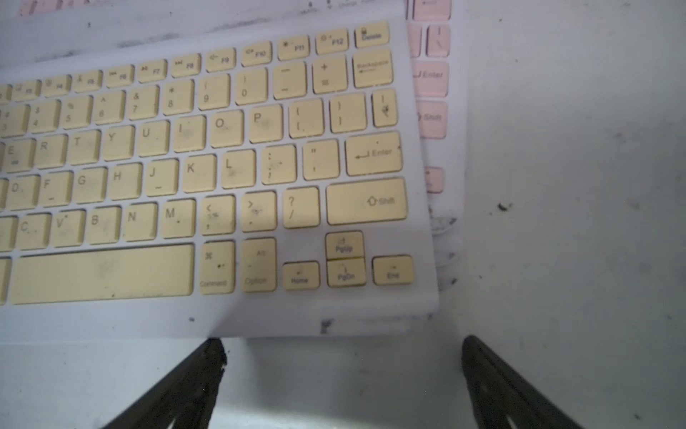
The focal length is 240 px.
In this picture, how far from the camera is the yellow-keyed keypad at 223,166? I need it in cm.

Roughly 10.4 centimeters from the viewpoint.

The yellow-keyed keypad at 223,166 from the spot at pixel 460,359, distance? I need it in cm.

It's about 12.4 centimeters.

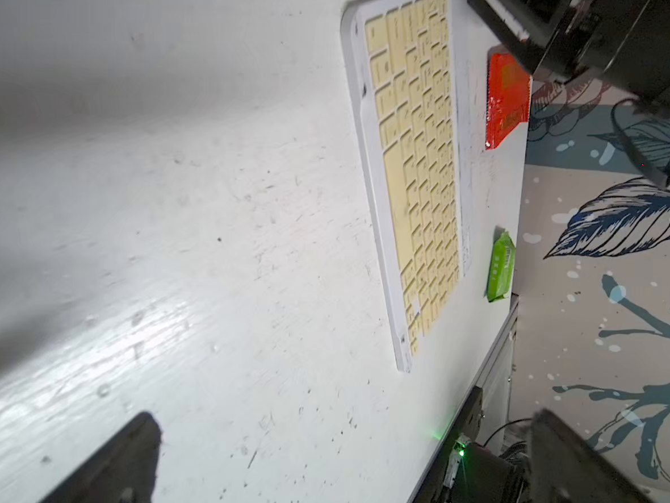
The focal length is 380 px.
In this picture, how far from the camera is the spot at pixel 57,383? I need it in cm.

Roughly 11.3 centimeters from the viewpoint.

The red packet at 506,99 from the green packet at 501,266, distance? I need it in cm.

It's about 19.0 centimeters.

